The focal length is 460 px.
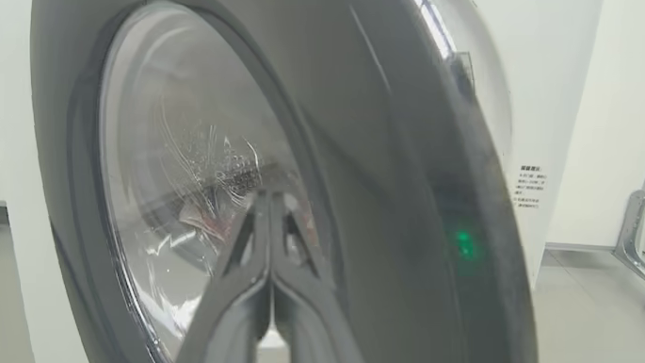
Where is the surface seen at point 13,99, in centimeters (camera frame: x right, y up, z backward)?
(-29.1, 7.7, -39.5)

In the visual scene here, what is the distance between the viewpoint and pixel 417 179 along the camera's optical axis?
9.9 cm

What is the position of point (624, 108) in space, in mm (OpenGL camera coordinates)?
(683, 167, -1104)

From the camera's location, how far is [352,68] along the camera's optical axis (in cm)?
10.2

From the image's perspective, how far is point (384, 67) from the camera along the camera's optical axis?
0.097 metres

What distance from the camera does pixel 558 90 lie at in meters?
0.420

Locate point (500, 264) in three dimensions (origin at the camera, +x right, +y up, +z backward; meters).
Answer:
(0.035, -0.016, -0.097)

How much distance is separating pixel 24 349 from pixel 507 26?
781mm

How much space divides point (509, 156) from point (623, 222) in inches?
37.32

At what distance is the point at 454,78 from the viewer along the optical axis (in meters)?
0.091

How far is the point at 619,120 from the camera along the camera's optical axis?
1.113 meters

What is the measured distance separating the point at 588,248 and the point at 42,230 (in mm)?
1263

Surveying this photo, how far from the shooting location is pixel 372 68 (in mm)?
98

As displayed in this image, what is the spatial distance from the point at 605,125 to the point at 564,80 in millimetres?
827

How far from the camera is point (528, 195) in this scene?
461 mm

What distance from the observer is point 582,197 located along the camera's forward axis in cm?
117.6
